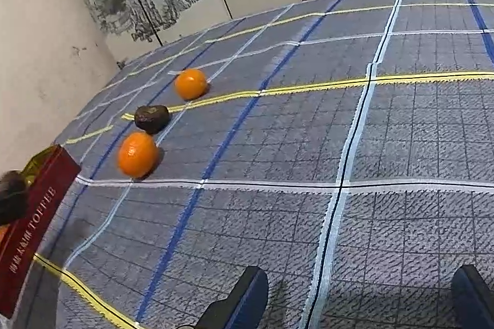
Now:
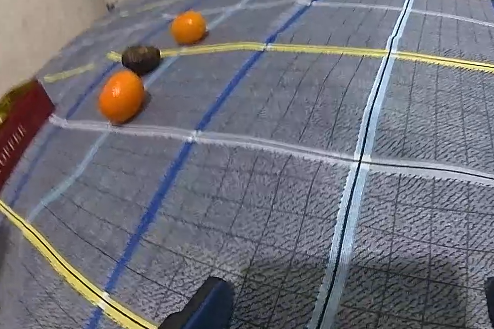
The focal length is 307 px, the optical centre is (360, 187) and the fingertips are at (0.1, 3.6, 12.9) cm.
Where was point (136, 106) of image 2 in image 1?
[150, 163]
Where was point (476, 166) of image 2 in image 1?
[447, 176]
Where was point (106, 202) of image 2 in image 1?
[131, 248]
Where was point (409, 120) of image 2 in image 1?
[386, 142]
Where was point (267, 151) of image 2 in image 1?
[261, 191]
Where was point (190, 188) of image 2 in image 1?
[200, 229]
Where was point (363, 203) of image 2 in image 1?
[342, 224]
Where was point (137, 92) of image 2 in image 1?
[150, 150]
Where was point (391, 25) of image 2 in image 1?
[372, 52]
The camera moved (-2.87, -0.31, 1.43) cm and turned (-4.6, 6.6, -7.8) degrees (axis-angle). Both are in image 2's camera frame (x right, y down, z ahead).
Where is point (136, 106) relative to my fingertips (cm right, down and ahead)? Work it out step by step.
Same point in image 1: (150, 163)
Lens distortion: too large to triangulate
Depth ≈ 17.7 cm
Right of the camera ≈ -16.6 cm
Down from the camera ≈ -6.0 cm
From the fingertips = (right, down, depth) - fingertips = (-16.6, -6.0, 17.7) - (0.1, 3.6, 12.9) = (-16.7, -9.6, 4.8) cm
If I closed now, would that point be between the fingertips? no
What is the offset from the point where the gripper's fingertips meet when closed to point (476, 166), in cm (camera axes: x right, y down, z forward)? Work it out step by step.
Same point in image 1: (447, 176)
Lens distortion: small
Without the rotation = (447, 176) rotated by (4.6, -6.6, 7.8) degrees = (413, 161)
Parallax in x = 413 - 476 = -63 px
Pixels from centre = 413 - 360 = 53 px
Depth = (focal length · move right - pixels from centre · move ahead) / parallax = (307 · (-2.87) - 53 · 1.43) / (-63) = (-881.09 - 75.79) / (-63) = -956.88 / (-63) = 15.2 cm
Right of the camera ≈ 6.1 cm
Down from the camera ≈ -1.1 cm
From the fingertips = (right, down, depth) - fingertips = (6.1, -1.1, 15.2) - (0.1, 3.6, 12.9) = (6.0, -4.7, 2.3) cm
If I closed now, would that point be between the fingertips? no
